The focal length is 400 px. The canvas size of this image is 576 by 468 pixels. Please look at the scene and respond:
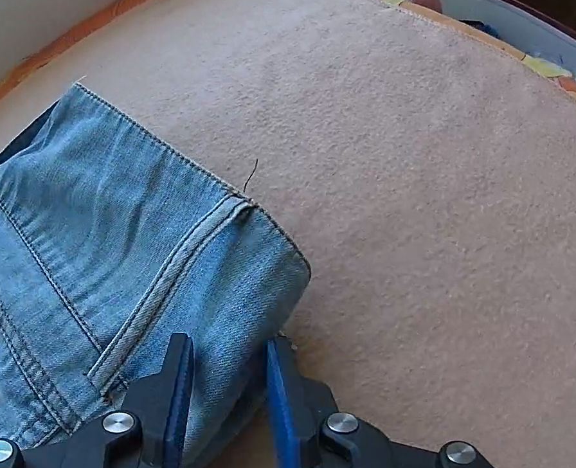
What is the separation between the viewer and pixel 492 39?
0.242m

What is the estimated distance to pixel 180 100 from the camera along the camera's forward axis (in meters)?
0.243

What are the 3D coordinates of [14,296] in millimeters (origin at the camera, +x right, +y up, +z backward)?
(-112, -26, -134)

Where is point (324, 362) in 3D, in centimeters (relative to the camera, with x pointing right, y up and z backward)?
(1.5, -4.7, -14.0)

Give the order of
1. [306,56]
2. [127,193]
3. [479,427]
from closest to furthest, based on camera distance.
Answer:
[479,427]
[127,193]
[306,56]

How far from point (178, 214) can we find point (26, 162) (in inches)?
3.87

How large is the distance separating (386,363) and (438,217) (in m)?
0.068

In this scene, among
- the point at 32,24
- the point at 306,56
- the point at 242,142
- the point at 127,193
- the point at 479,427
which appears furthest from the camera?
the point at 32,24

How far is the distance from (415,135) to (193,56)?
0.178m

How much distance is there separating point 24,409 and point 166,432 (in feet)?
0.284

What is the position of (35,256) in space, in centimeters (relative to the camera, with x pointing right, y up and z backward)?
(-10.9, -0.9, -14.7)

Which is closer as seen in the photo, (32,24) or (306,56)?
(306,56)

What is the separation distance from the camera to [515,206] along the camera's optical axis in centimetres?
16.2

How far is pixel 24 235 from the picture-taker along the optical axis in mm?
153

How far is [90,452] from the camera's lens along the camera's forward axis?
60mm

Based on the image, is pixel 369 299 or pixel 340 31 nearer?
pixel 369 299

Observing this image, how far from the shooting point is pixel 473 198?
6.61 inches

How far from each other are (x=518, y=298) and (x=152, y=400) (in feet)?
0.453

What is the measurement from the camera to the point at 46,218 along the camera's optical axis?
156 mm

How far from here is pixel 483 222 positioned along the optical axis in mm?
160

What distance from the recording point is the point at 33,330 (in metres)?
0.127
